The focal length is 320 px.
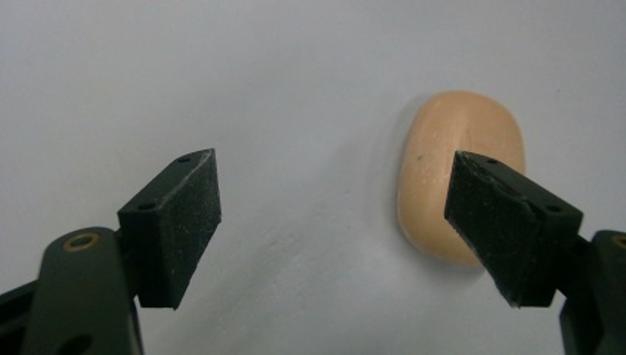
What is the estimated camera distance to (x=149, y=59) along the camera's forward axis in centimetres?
19.5

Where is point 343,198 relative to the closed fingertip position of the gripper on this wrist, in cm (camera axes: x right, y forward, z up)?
(1.1, 5.9, -1.6)

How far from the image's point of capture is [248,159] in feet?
0.567

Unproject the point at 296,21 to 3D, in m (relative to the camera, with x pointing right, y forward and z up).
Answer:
(-0.011, 0.212, 0.104)

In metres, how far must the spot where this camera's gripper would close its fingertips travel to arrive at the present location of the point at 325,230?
0.061

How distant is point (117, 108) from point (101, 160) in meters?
0.033

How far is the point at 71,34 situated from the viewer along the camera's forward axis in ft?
0.653

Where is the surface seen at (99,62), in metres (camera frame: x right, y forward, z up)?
(-0.129, 0.193, 0.070)

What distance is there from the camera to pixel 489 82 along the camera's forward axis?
0.659 feet

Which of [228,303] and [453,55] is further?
[453,55]

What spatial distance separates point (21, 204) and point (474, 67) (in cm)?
26.6

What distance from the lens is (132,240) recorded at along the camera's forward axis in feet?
0.233

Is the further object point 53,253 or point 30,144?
point 30,144

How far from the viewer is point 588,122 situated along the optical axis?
193 mm

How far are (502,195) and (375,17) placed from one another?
0.178 meters

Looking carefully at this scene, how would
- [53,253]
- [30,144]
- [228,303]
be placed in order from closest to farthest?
1. [53,253]
2. [228,303]
3. [30,144]

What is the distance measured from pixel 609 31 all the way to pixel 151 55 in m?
0.308

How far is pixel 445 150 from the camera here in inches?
5.93

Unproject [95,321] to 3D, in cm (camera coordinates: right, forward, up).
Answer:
(-3.5, 5.1, -2.3)

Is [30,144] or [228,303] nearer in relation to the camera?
[228,303]

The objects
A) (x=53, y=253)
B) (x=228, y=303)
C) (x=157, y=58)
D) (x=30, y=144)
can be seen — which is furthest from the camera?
(x=157, y=58)

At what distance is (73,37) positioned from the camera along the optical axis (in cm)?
19.8

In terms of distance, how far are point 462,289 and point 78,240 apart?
0.153 metres

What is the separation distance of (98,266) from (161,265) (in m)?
0.013

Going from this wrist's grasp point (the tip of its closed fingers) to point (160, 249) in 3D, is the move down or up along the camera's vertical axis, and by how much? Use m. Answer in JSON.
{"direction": "down", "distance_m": 0.021}

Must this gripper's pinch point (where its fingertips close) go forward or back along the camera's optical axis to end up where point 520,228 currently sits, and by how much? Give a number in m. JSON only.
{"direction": "back", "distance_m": 0.033}

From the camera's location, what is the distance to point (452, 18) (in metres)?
0.220
